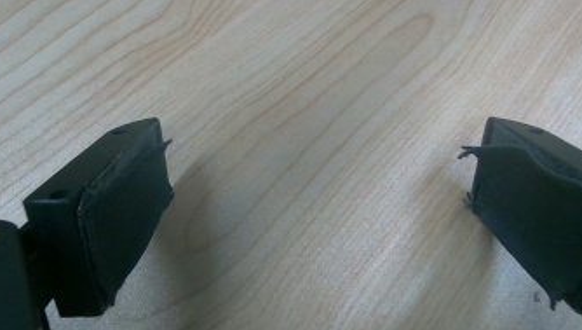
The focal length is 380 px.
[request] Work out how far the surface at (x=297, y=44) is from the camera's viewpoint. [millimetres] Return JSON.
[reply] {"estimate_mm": 121}
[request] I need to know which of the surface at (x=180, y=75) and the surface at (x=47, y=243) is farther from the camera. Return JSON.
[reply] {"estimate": "surface at (x=180, y=75)"}
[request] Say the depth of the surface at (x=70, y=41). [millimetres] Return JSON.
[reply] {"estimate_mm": 122}
